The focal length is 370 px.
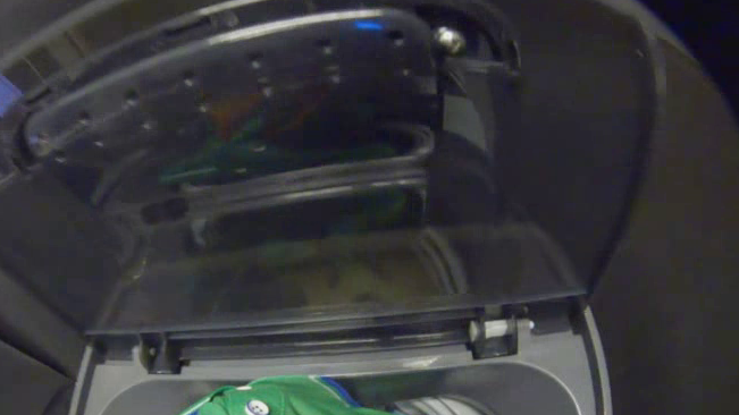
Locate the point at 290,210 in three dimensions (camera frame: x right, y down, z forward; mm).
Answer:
(-37, 1, 169)

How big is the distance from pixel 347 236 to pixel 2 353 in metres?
1.050

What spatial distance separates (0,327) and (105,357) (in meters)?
0.832

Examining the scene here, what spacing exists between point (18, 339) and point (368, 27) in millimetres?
1130

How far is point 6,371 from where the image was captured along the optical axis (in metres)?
0.506

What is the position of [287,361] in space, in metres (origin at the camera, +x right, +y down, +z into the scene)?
(-0.047, 0.109, 0.203)

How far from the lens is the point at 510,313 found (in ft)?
0.697

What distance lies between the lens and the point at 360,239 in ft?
0.613

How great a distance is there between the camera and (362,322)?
0.214 metres

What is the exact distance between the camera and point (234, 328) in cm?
20.8

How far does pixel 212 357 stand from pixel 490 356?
18.0 centimetres

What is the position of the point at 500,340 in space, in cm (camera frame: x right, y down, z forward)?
(8.7, 8.5, 20.3)

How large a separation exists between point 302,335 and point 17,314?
90.4 centimetres

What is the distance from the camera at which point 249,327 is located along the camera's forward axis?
209 mm

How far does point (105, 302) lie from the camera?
0.611 ft

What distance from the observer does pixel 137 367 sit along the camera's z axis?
0.630ft

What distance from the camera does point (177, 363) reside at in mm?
198

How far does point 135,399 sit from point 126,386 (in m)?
0.018
